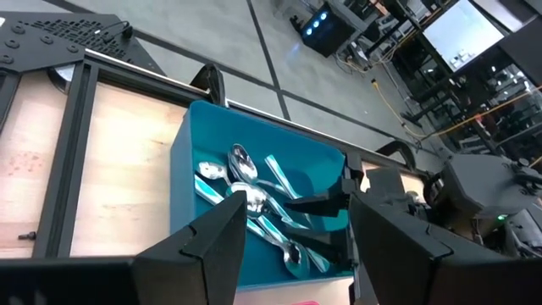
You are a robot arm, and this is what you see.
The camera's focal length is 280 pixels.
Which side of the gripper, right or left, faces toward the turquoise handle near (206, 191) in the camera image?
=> Left
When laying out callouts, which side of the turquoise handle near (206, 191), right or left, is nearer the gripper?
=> Right
